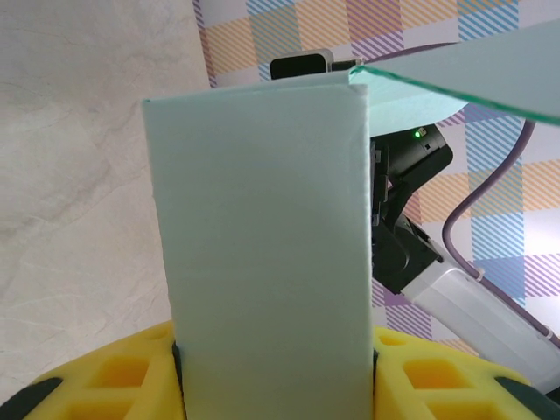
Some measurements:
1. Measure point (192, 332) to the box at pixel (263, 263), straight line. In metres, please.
0.021 metres.
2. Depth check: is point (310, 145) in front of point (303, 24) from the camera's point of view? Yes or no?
Yes.
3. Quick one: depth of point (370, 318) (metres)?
0.068 metres.
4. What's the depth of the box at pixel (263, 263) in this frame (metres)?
0.067 metres.
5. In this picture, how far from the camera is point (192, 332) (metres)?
0.070 metres.
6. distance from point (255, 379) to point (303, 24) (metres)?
0.668 metres.
